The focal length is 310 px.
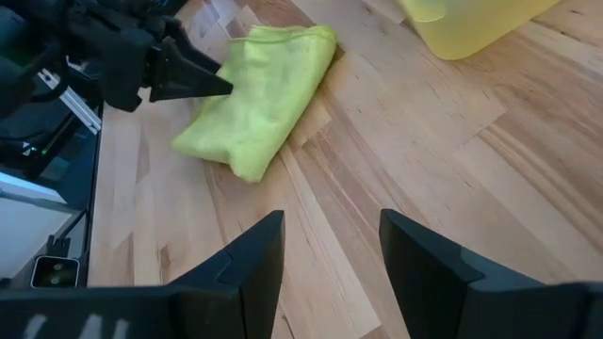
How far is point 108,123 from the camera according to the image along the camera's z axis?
562 millimetres

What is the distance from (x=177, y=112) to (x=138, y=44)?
18.3cm

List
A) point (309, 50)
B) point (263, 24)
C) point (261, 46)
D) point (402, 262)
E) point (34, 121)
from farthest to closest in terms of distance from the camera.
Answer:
point (34, 121) > point (263, 24) > point (261, 46) > point (309, 50) > point (402, 262)

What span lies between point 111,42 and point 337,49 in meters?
0.18

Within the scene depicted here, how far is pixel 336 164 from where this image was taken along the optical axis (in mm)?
228

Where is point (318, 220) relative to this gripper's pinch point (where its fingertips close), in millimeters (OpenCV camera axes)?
(-2, 17, 108)

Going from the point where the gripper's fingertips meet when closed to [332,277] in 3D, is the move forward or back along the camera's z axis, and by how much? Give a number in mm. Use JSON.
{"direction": "forward", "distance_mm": 86}

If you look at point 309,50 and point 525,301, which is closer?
point 525,301

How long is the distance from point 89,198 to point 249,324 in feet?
1.73

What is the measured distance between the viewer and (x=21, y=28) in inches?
7.84

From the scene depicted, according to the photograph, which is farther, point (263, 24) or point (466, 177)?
point (263, 24)

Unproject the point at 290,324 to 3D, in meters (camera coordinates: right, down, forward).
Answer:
(-0.010, 0.100, 0.198)

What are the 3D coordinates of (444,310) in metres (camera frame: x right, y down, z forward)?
(0.030, 0.030, 0.066)

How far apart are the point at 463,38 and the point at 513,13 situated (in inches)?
1.19

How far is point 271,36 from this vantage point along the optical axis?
30.6 centimetres

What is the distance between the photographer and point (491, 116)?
177mm

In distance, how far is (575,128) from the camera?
0.500ft

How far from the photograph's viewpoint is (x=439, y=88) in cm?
20.4

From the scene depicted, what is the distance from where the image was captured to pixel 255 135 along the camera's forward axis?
26.1 cm

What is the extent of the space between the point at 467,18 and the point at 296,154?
149 mm

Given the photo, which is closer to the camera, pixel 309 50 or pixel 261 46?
pixel 309 50

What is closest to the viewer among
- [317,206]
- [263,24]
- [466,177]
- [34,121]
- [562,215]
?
[562,215]

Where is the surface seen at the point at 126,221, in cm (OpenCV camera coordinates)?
(-22.3, 6.3, 37.7)

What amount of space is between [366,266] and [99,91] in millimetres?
701

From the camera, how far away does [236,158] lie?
25.4 cm

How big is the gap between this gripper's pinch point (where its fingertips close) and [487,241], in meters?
0.10

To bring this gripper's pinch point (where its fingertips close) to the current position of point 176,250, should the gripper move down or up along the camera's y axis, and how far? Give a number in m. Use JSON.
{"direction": "down", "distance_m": 0.059}
